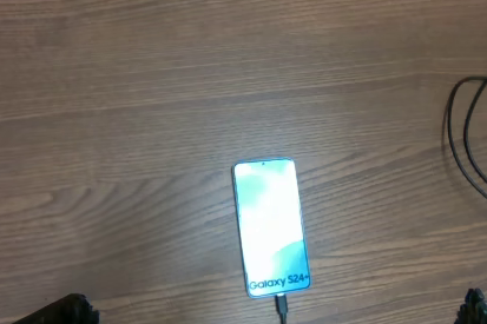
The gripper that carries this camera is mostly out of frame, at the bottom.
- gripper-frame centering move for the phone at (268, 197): Left 0.6 inches and down 5.8 inches.
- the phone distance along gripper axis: 13.1 inches.
